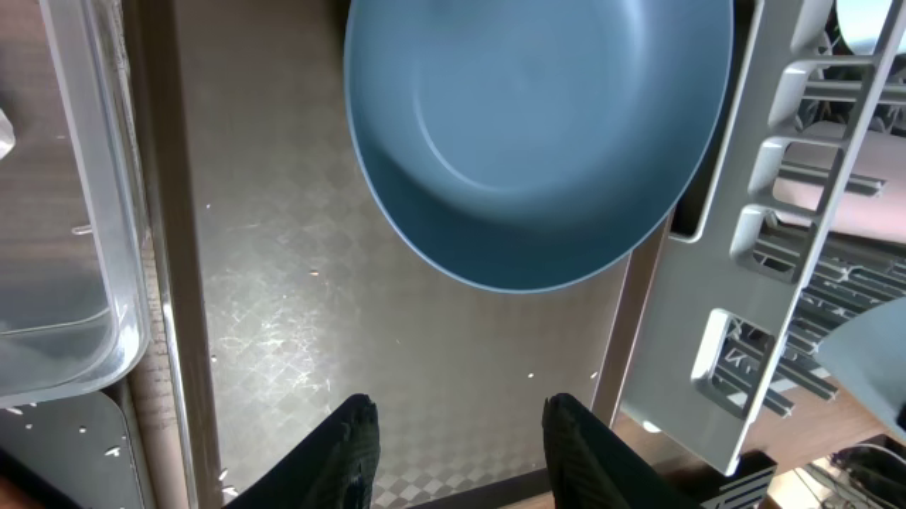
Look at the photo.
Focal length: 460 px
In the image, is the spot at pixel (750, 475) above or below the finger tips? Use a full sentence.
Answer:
The spot at pixel (750, 475) appears below the finger tips in the image.
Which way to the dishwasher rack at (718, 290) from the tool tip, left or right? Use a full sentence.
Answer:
The lateral correction needed for the dishwasher rack at (718, 290) is to the right.
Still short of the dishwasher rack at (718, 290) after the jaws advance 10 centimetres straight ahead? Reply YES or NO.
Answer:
YES
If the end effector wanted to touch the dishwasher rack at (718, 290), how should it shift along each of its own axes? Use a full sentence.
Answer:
The hand-frame displacement from the fingertips to the dishwasher rack at (718, 290) is 17.1 centimetres right, 7.9 centimetres down and 18.6 centimetres forward.
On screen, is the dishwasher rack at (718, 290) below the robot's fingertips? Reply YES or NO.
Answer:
NO.
